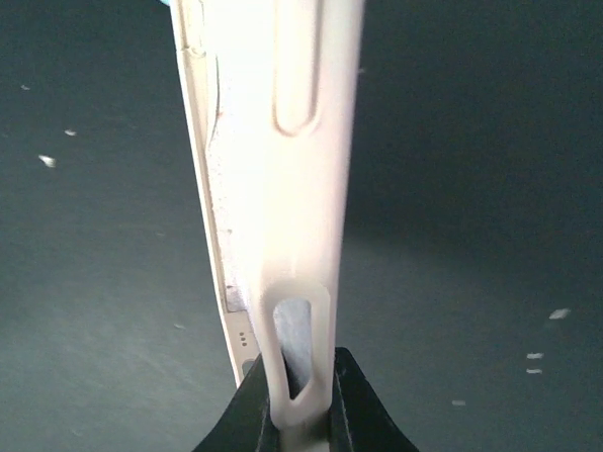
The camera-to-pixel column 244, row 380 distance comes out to 7.4 cm.
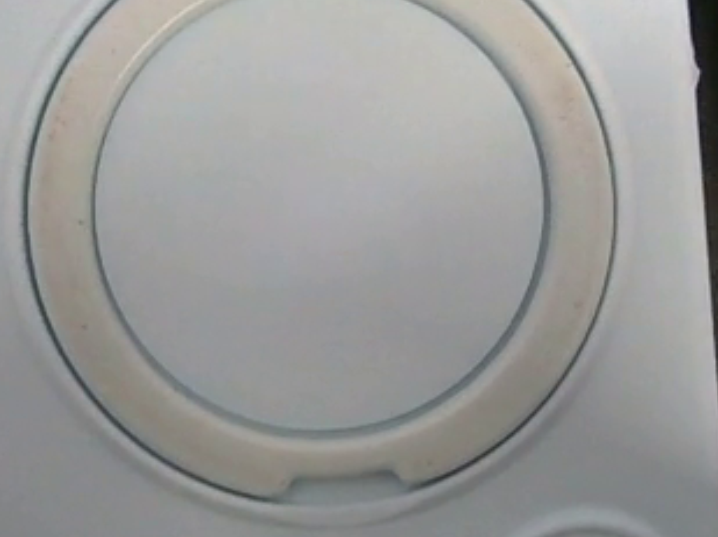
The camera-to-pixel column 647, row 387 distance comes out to 8.7 cm.
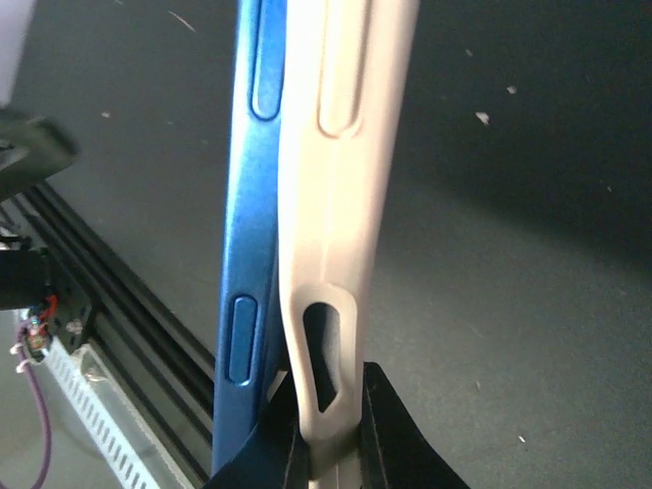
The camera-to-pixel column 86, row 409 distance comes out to 39.5 cm.
